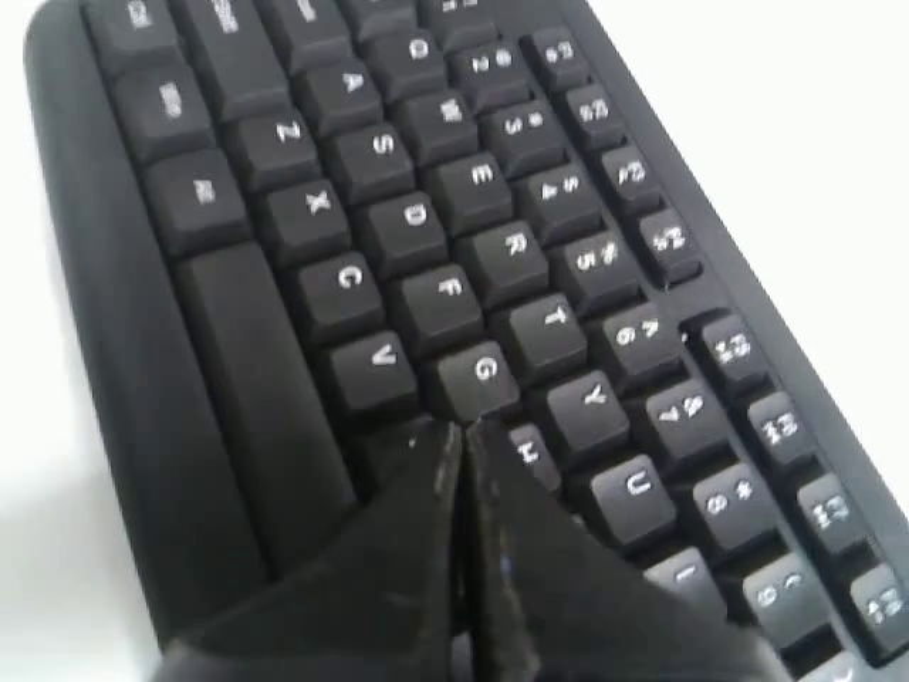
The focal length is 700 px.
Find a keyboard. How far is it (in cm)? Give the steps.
Pixel: (351, 220)
Edge pixels: (81, 341), (794, 341)
Size in pixels = 794 - 81 = 713 px
Physical size ~ 15.4 cm
Distance = focal length * physical size / size in pixels = 700 * 15.4 / 713 = 15.1 cm
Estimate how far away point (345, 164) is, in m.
0.157
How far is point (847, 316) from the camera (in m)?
0.189
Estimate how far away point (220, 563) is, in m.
0.125
